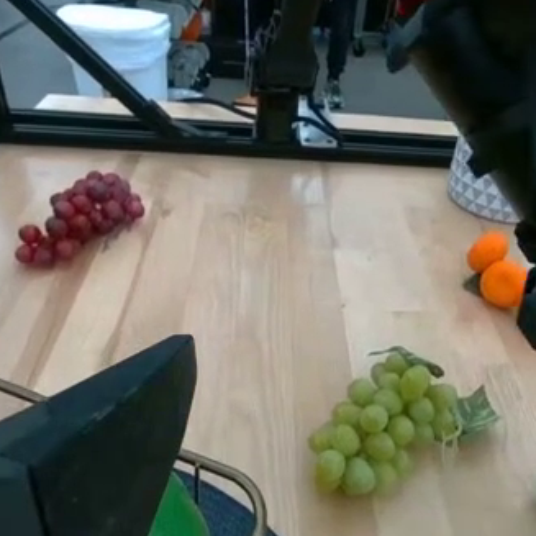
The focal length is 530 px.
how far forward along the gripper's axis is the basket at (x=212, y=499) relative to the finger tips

157 mm ahead.

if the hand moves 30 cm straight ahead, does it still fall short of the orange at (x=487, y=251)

Yes.

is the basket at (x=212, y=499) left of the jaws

Yes.

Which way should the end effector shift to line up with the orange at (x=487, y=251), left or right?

My answer: right.

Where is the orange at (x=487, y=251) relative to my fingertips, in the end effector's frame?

Move the gripper 143 mm right, 114 mm down and 391 mm forward.

